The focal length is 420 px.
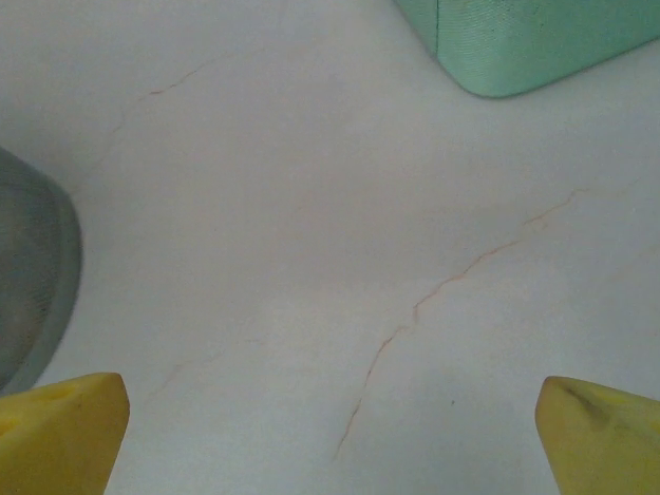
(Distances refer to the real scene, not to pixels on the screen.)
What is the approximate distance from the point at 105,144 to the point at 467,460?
318 millimetres

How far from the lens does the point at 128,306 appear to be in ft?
0.848

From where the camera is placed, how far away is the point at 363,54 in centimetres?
28.0

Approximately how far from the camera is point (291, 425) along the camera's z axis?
0.691 ft

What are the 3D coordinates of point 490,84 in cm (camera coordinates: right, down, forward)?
(9.1, -9.2, 23.5)

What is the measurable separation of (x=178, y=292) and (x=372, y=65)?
0.632ft

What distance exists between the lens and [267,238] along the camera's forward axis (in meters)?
0.251

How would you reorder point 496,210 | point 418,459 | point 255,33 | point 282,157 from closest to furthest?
point 418,459 < point 496,210 < point 282,157 < point 255,33

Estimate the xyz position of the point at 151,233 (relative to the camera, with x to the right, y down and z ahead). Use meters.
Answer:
(-0.118, -0.009, 0.273)

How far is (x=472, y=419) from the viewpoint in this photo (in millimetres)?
192

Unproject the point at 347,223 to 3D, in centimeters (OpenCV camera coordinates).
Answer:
(1.0, -1.4, 24.2)

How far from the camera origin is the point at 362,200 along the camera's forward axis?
24.4 cm

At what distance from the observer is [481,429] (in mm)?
190

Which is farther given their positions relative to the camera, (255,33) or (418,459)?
(255,33)

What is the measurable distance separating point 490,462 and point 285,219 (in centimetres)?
16.5

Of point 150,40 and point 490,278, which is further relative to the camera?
point 150,40

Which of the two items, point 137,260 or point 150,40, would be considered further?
point 150,40

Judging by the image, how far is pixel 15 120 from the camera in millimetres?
348

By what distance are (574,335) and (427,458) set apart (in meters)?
0.090

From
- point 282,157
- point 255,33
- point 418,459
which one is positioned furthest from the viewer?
point 255,33

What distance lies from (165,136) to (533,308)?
0.264m

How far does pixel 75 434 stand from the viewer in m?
0.077

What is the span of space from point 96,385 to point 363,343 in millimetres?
149
